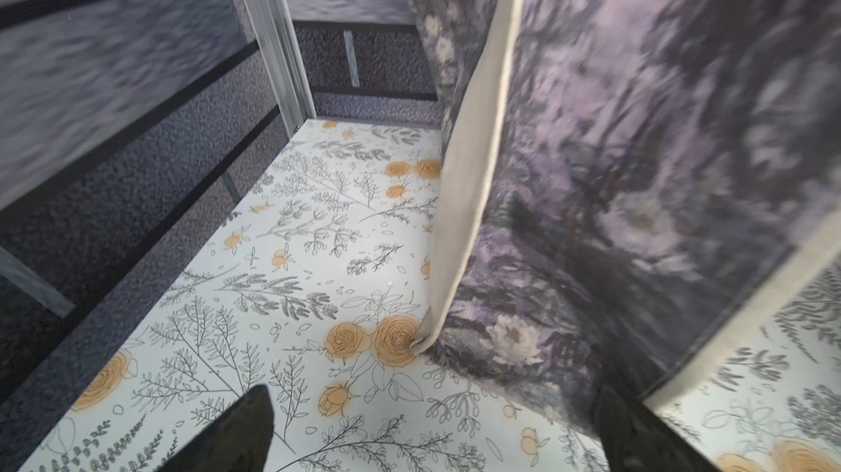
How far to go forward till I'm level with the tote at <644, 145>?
72mm
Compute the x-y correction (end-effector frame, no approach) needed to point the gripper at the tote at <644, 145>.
right 88mm, then up 48mm
